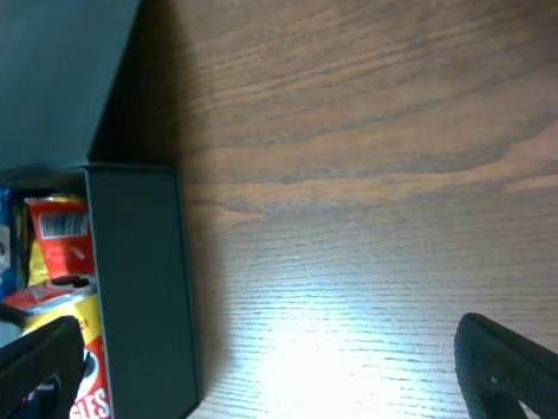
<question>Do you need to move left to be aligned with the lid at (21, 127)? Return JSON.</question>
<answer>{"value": true}</answer>
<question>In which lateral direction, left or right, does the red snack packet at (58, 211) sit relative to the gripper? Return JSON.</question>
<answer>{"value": "left"}</answer>
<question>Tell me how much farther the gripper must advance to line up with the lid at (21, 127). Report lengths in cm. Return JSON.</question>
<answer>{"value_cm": 18.8}</answer>
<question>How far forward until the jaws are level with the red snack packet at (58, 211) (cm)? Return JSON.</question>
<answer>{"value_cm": 18.1}</answer>
